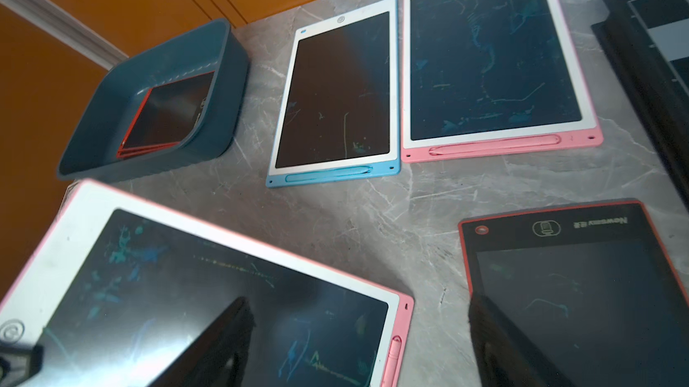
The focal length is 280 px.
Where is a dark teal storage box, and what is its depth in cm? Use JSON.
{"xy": [208, 49], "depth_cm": 53.7}
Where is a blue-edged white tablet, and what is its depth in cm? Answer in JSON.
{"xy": [337, 130], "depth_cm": 38.2}
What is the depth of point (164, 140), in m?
0.512
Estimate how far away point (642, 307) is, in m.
0.204
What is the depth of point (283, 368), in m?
0.210
